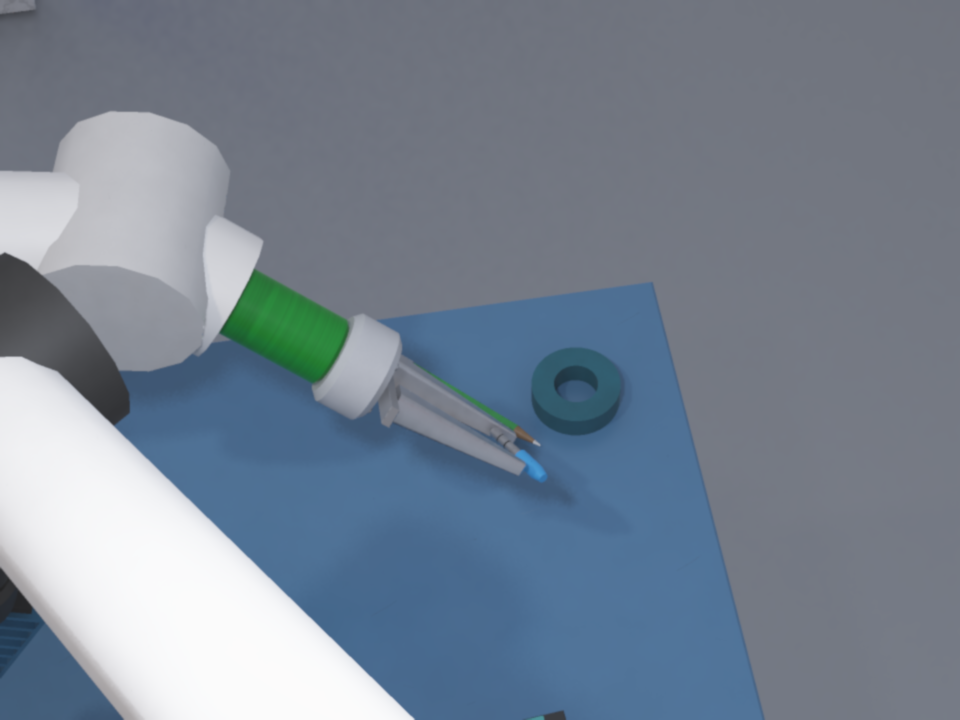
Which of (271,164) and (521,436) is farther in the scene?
(271,164)

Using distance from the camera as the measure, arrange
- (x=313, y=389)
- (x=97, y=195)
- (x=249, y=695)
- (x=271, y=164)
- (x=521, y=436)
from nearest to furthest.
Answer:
(x=249, y=695), (x=97, y=195), (x=313, y=389), (x=521, y=436), (x=271, y=164)

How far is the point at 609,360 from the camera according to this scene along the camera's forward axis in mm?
1452

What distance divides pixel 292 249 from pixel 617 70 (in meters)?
0.550

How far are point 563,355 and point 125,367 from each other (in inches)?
14.16

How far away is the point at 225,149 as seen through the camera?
279.1 cm

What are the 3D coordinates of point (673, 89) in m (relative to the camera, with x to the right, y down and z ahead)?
(0.275, -0.385, 2.836)

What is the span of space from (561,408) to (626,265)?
1.246 metres

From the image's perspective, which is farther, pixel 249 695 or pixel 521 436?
pixel 521 436

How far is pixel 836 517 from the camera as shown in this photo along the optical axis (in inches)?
95.65

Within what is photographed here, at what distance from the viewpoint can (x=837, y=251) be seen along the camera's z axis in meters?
2.663

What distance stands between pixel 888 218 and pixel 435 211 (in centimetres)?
61.3

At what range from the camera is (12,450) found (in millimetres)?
849

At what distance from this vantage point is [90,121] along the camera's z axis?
1.217 meters

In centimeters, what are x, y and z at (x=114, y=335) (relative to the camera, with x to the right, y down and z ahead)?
(-22.0, -1.5, 120.2)

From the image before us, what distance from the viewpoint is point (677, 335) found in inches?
101.99

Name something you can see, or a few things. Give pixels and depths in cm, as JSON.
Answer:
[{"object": "plug", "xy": [522, 455], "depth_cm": 128.3}]

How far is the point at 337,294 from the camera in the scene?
2.641 metres
